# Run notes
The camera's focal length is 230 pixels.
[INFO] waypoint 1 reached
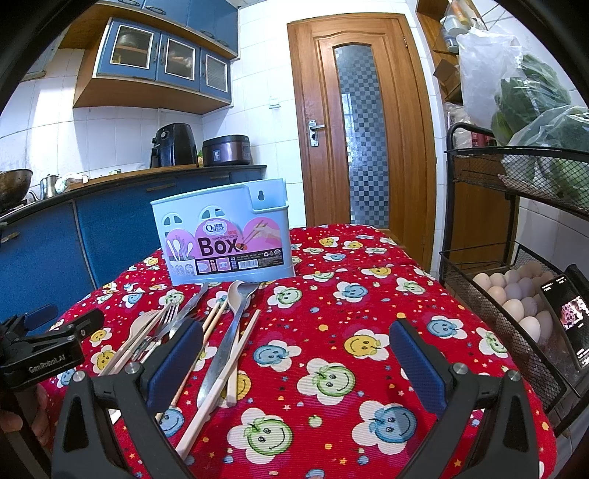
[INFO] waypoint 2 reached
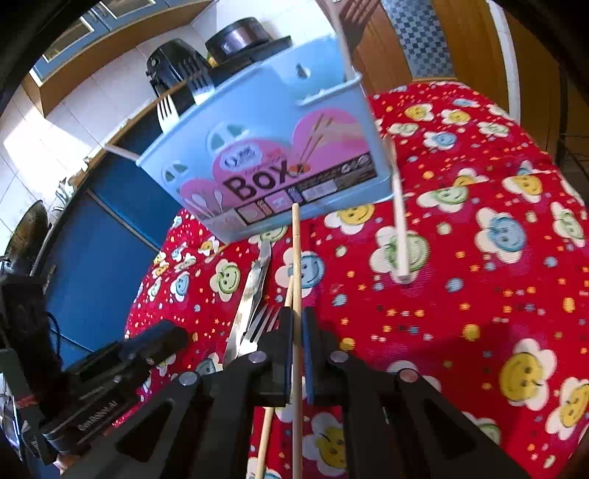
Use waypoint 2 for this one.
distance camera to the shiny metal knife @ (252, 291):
7.0 in
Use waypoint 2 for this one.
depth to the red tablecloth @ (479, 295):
3.7 in
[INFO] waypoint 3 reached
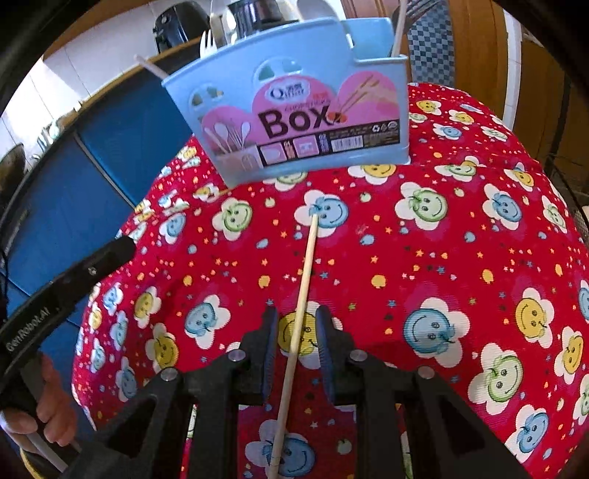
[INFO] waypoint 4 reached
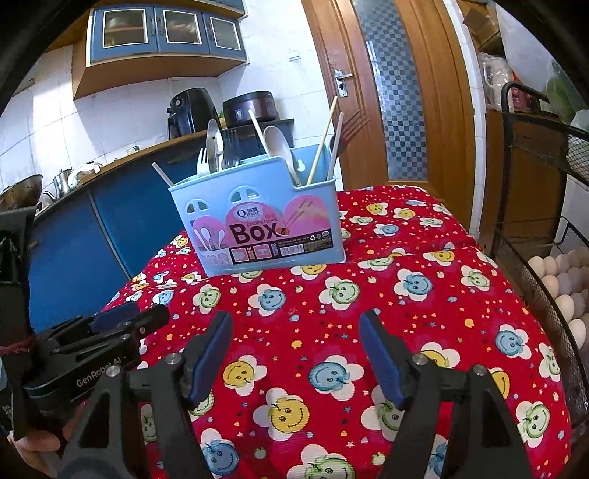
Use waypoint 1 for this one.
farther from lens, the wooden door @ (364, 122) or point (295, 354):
the wooden door @ (364, 122)
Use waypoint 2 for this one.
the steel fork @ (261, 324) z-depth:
6.2 in
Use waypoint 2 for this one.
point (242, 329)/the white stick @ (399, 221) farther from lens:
point (242, 329)
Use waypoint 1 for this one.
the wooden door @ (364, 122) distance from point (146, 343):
58.1 in
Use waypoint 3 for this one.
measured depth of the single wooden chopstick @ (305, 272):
5.5 in
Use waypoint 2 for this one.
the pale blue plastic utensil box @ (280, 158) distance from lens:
5.8 in
